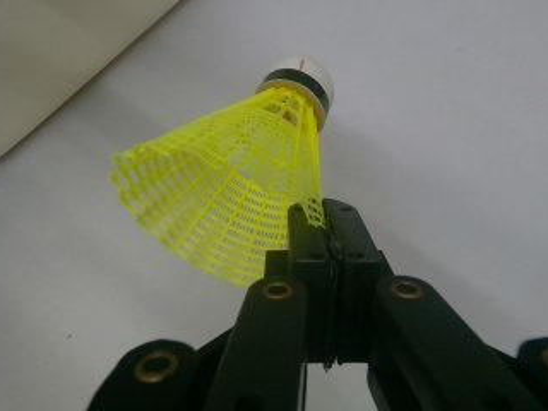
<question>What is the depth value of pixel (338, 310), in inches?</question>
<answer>It's roughly 3 in from the lens.</answer>
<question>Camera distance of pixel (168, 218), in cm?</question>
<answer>10 cm, roughly.</answer>
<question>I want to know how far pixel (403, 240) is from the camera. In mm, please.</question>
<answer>It's roughly 185 mm from the lens.</answer>
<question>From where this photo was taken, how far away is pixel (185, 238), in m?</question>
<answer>0.10 m or so.</answer>
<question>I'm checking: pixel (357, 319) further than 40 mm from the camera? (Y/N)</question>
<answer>Y</answer>
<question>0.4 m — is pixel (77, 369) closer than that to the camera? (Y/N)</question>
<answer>Y</answer>
